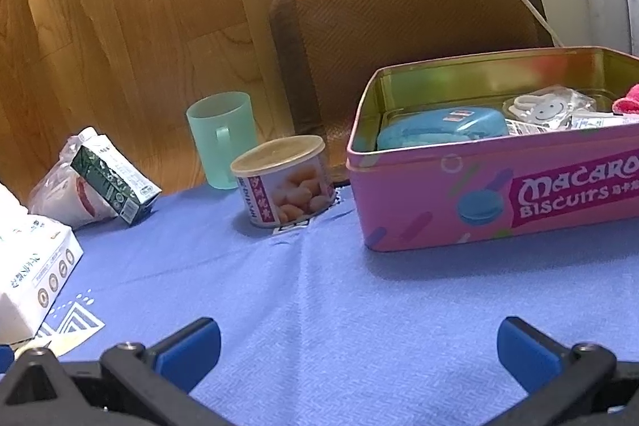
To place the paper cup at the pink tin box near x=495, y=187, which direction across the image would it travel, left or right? right
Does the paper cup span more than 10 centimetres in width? no
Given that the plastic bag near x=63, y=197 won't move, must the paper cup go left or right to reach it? left
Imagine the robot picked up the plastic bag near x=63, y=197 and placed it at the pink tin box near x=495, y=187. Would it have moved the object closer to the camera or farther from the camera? closer
